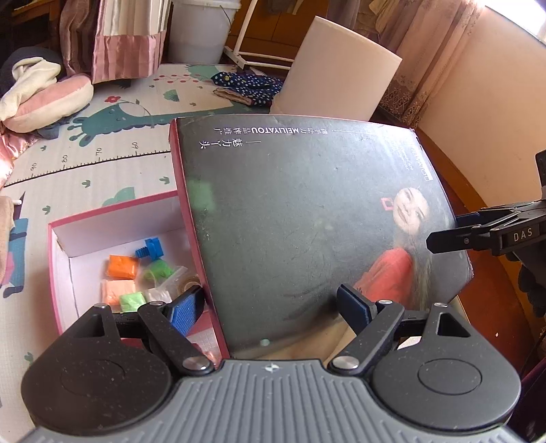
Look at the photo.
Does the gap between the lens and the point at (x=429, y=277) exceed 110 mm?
Yes

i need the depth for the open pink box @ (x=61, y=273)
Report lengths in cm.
30.0 cm

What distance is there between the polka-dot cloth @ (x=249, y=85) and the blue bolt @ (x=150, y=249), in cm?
80.9 cm

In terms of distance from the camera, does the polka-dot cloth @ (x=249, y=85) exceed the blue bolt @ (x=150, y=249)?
Yes

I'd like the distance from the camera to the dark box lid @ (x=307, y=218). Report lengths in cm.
16.4 cm

